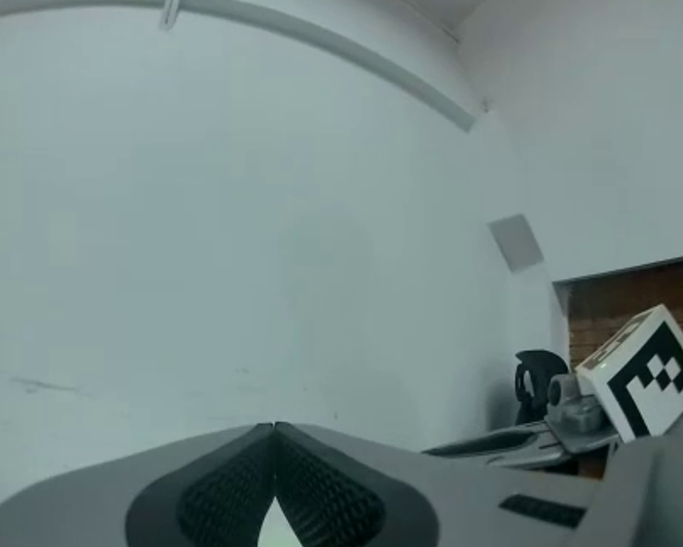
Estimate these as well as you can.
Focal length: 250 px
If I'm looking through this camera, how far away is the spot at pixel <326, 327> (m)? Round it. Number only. 0.53
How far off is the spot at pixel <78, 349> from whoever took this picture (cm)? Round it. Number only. 26
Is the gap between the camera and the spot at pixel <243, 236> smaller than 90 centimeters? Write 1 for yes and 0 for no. 1
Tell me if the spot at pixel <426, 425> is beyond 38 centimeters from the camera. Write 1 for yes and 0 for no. 1
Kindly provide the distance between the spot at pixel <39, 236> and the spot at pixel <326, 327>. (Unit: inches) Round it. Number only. 23
